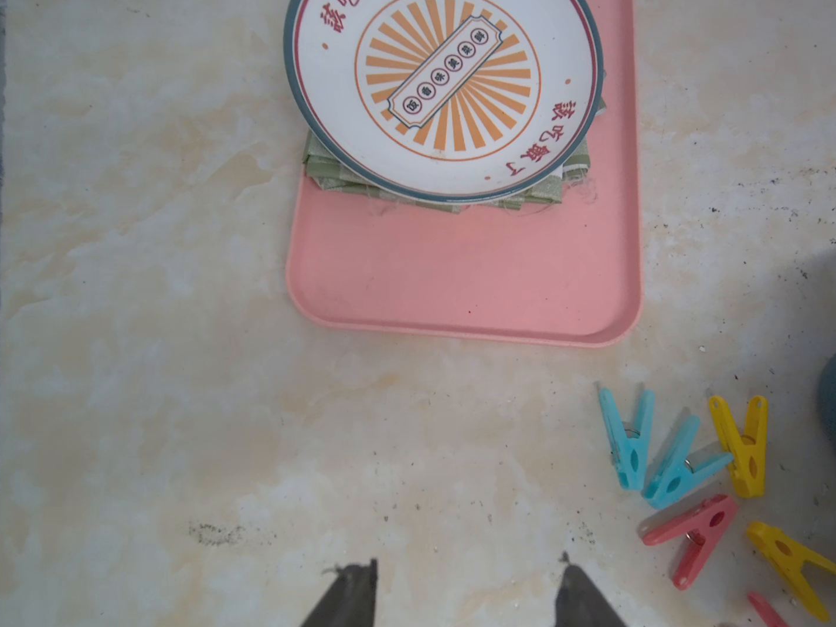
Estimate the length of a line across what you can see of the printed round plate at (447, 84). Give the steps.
True span: about 18.7 cm
Edges: (293, 91), (600, 91)
Span in pixels = 600 - 293 = 307 px
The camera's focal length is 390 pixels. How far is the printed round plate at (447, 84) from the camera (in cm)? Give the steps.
Depth = focal length * true span / span in pixels = 390 * 18.7 / 307 = 23.8 cm
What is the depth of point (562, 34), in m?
0.263
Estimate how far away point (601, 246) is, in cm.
25.7
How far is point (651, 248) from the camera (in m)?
0.259
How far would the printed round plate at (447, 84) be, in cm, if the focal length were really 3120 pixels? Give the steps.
Depth = focal length * true span / span in pixels = 3120 * 18.7 / 307 = 190.0 cm
